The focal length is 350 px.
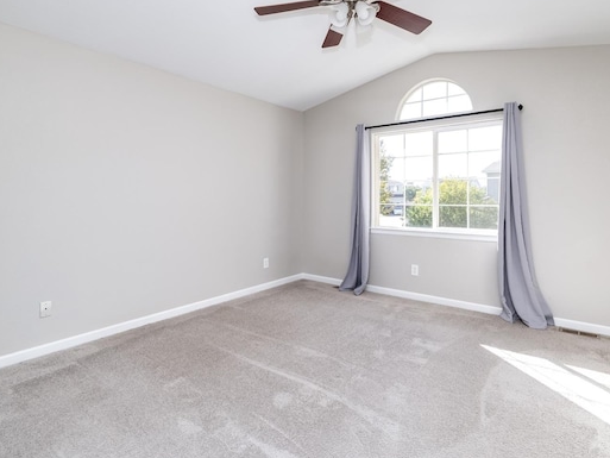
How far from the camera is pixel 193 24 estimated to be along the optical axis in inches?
105

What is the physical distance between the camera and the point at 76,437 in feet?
5.72

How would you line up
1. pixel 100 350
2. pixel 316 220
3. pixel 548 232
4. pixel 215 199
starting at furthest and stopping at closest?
pixel 316 220, pixel 215 199, pixel 548 232, pixel 100 350

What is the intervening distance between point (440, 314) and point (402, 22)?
2711 millimetres

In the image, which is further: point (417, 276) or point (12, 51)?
point (417, 276)

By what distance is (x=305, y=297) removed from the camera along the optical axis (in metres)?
4.18

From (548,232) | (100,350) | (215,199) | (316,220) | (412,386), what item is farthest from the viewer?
(316,220)

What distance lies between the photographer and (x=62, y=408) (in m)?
1.97

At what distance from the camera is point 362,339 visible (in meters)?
2.97

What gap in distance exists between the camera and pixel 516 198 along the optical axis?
129 inches

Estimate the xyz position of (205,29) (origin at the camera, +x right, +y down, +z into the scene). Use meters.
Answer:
(-0.80, -1.61, 2.76)

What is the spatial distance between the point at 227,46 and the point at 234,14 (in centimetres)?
45

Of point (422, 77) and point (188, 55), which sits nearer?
point (188, 55)

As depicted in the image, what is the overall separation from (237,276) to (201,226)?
799 mm

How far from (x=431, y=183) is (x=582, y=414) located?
2627mm

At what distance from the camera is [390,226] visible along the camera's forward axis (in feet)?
14.4

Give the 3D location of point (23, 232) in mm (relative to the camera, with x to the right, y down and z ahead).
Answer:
(-2034, 23, 2515)

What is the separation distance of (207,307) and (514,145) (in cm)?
351

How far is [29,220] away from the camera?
99.9 inches

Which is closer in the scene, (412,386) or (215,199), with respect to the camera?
(412,386)

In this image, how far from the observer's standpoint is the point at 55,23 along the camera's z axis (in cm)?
244

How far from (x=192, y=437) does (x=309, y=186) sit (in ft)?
12.1

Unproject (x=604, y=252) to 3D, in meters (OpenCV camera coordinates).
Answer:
(2.62, 0.20, 3.03)
